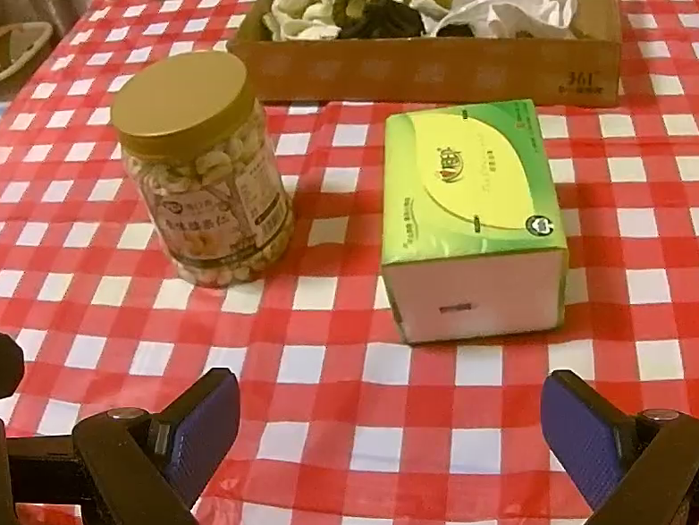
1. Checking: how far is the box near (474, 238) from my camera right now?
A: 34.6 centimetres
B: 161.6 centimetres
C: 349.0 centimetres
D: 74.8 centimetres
A
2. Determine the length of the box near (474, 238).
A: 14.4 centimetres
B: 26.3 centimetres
A
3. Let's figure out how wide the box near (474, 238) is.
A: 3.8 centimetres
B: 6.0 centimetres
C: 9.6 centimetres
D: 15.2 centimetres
C
